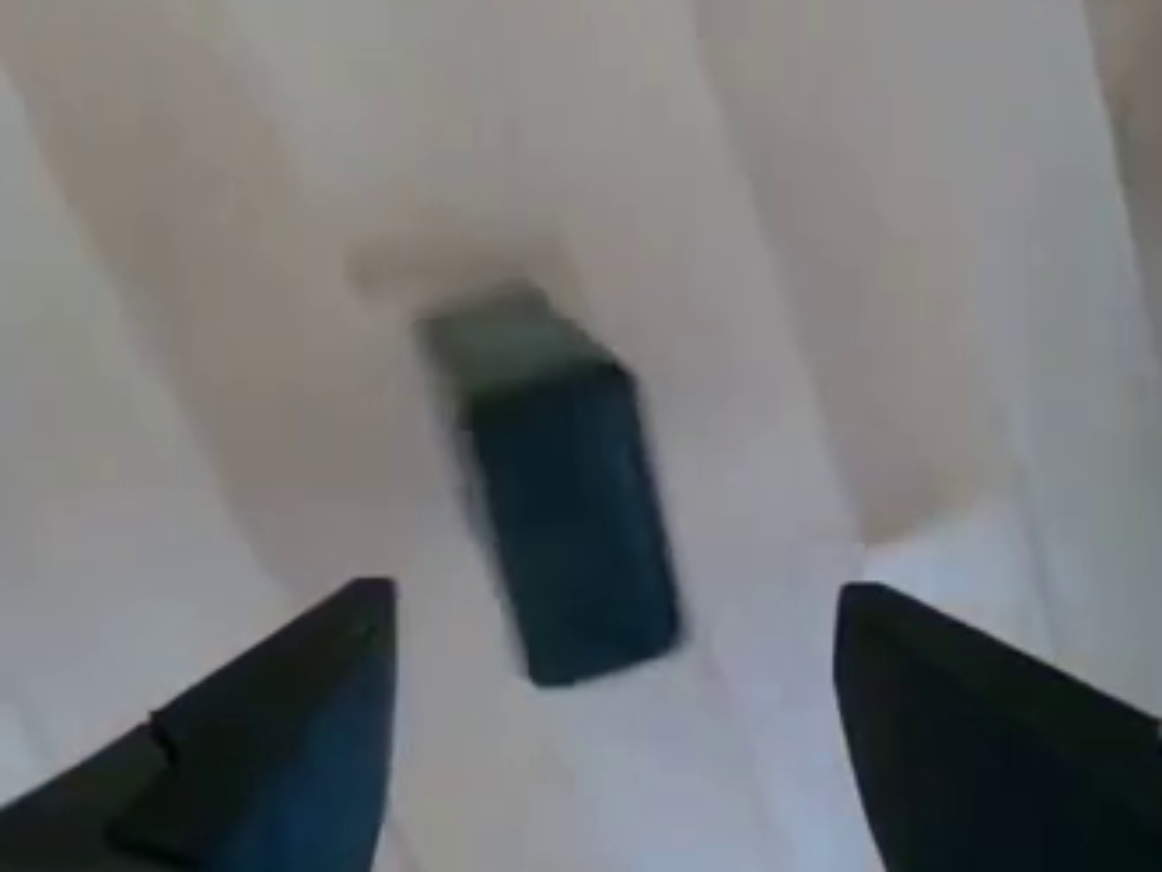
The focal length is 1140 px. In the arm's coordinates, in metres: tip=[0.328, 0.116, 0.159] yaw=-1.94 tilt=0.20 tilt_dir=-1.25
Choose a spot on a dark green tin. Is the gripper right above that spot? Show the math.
Dark green tin: at (554, 488)
Spot straight below the gripper: (509, 432)
Offset right in the image ≈ 0.008 m
Offset up in the image ≈ -0.011 m
Image right, in the arm's axes = (cos(yaw), sin(yaw)) = (cos(-1.94), sin(-1.94)) = (-0.361, -0.933)
Image up, in the arm's axes = (-sin(yaw), cos(yaw)) = (0.933, -0.361)
Move = offset right · image right + offset up · image up = 0.008 · (-0.361, -0.933) + (-0.011) · (0.933, -0.361) = (-0.013, -0.003) m
Target = tip + move = (0.328, 0.116) + (-0.013, -0.003) = (0.315, 0.113) m
Length of the move = √((-0.013)² + (-0.003)²) = 0.013 m
Lined up (within 0.02 m)? 0.013 < 0.02, so yes
